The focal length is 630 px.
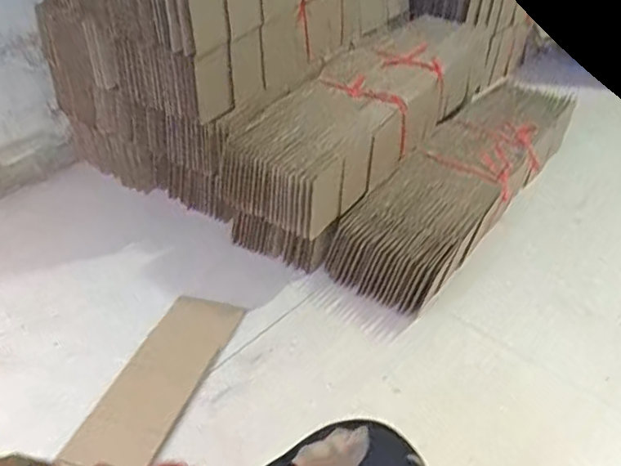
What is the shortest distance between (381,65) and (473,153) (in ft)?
0.836

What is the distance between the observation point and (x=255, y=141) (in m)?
1.083

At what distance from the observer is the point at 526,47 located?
5.904 ft

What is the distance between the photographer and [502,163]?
4.103 ft

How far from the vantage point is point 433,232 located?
1.126 meters

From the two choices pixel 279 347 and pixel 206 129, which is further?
pixel 206 129

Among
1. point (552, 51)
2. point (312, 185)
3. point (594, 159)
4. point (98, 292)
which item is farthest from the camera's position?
point (552, 51)

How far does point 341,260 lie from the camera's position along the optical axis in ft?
3.740

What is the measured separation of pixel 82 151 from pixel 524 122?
1003mm

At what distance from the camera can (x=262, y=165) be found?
1110 mm

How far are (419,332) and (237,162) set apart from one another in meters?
0.455

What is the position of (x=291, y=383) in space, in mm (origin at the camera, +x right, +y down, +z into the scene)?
(-31, 244, 1025)

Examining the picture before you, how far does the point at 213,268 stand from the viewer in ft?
4.146

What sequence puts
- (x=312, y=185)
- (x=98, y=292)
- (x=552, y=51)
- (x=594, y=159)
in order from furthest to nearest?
(x=552, y=51), (x=594, y=159), (x=98, y=292), (x=312, y=185)

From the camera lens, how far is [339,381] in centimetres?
102.4

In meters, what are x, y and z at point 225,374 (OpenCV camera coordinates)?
(-0.139, 0.231, 1.030)

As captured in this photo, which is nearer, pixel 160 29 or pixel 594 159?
pixel 160 29

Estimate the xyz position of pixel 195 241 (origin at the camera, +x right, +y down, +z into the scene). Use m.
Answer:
(-0.232, 0.017, 1.275)

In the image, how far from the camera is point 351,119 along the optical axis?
1.102m

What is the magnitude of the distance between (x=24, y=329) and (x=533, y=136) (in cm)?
105.3

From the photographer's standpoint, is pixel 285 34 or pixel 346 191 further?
pixel 285 34

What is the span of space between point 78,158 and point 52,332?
0.512 metres

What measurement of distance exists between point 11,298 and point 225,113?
0.503 metres
